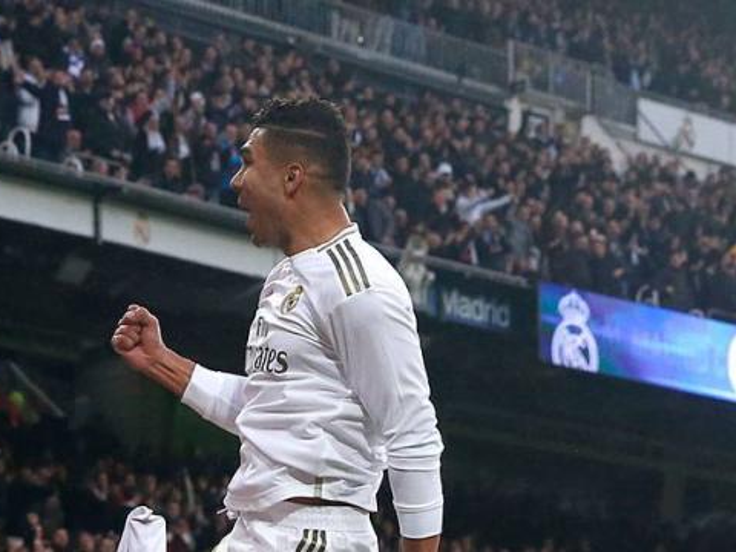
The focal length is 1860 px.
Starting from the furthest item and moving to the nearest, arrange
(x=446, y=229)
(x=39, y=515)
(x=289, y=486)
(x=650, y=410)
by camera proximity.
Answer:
1. (x=650, y=410)
2. (x=446, y=229)
3. (x=39, y=515)
4. (x=289, y=486)

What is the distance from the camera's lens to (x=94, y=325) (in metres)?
21.2

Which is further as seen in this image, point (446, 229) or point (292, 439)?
point (446, 229)

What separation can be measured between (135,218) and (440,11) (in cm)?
1271

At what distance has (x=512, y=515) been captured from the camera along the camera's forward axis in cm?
2175

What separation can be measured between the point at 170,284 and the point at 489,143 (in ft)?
17.6

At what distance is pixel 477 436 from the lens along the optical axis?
25.6m

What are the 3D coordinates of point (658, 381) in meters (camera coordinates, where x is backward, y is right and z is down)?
(-20.50, 3.19, 1.15)

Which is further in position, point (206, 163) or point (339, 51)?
point (339, 51)

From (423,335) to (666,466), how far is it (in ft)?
29.0

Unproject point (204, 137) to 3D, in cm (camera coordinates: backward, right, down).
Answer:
(-1752, -153, -130)

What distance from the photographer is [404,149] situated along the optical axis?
20468mm

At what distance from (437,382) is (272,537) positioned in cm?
1896

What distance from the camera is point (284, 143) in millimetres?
4457

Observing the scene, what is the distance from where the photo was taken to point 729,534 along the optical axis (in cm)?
2468

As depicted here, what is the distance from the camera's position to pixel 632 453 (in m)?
27.3

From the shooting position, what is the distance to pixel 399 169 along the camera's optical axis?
64.5 ft

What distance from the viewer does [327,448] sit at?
4.31 meters

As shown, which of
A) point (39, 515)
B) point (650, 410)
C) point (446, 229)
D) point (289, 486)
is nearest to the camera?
point (289, 486)

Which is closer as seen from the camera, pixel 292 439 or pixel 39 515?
pixel 292 439

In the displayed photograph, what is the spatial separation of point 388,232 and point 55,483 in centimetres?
442

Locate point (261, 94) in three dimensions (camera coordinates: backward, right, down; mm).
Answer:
(-19704, -1126, -1920)

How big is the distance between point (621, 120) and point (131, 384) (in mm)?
11137
